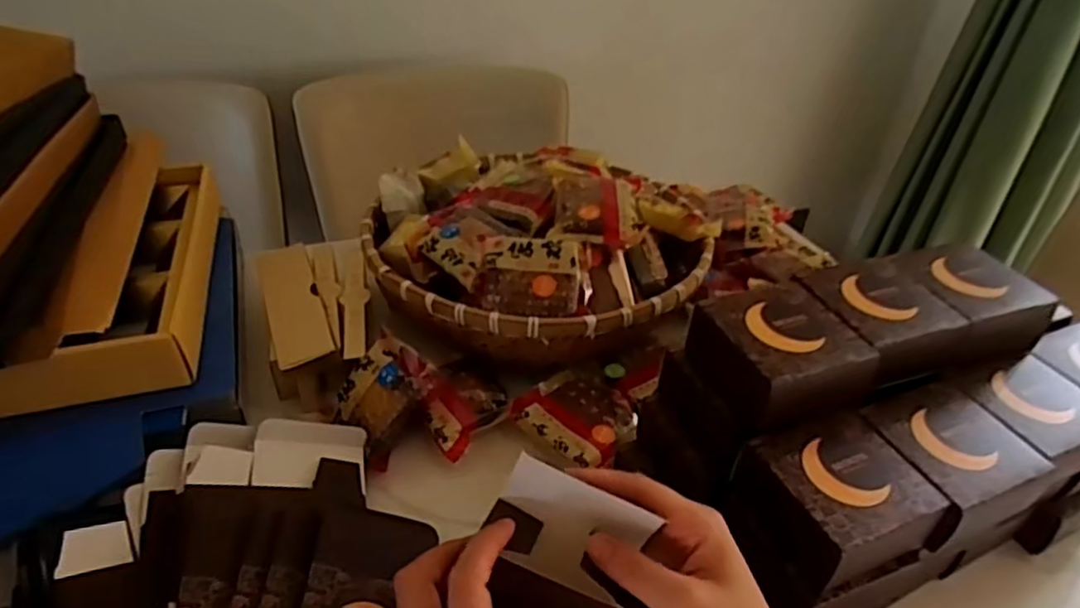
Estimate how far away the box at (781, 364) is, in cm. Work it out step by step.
Edge pixels: (709, 298), (833, 406)
Physical size ≈ 11.1 cm
Size in pixels = sqrt((833 - 709)^2 + (406 - 298)^2) = 164 px
Focal length ≈ 660 px
Depth = focal length * physical size / size in pixels = 660 * 11.1 / 164 = 44.7 cm
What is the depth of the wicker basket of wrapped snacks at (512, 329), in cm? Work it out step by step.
Edge pixels: (360, 243), (703, 282)
Physical size ≈ 36.3 cm
Size in pixels = sqrt((703 - 360)^2 + (282 - 243)^2) = 345 px
Depth = focal length * physical size / size in pixels = 660 * 36.3 / 345 = 69.4 cm
